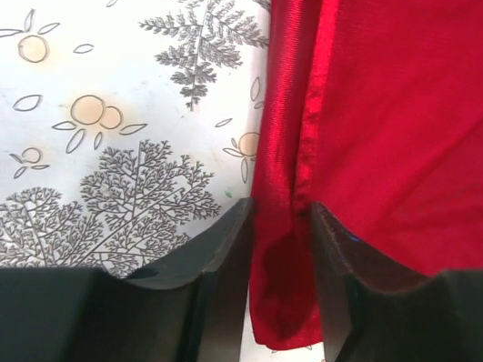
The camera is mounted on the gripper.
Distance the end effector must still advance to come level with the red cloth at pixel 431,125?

It's 4.0 centimetres.

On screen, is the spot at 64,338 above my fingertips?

No.

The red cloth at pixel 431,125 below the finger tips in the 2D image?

No.

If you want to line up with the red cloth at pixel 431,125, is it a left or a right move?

Right, judging by the image.

